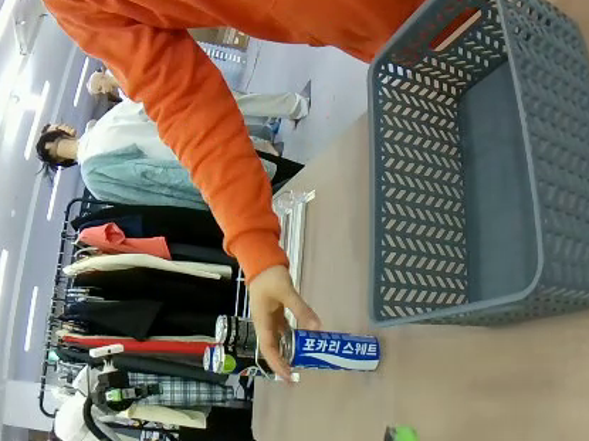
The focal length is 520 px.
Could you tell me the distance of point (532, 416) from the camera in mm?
439

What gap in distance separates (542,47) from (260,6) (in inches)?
14.13

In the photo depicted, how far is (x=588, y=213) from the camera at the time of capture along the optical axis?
14.19 inches

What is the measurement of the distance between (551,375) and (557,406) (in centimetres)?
3.0

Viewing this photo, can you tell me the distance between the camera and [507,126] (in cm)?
54.6

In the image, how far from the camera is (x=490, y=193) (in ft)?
1.82

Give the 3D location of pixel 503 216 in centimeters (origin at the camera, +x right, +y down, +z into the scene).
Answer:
(22.7, -0.9, 53.3)

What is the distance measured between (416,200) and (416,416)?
0.28 metres

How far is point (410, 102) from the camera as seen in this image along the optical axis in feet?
1.95

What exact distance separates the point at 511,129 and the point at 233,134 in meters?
0.37

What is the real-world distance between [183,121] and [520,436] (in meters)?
0.58

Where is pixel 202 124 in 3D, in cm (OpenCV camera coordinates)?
(-12.6, -13.6, 70.6)

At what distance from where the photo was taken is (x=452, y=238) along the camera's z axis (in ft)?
1.86

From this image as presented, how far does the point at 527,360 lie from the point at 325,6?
46.8cm

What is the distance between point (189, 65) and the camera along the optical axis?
70.2 centimetres

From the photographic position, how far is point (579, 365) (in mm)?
401

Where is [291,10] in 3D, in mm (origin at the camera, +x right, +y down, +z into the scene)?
(0, -268, 624)

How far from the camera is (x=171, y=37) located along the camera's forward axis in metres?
0.68
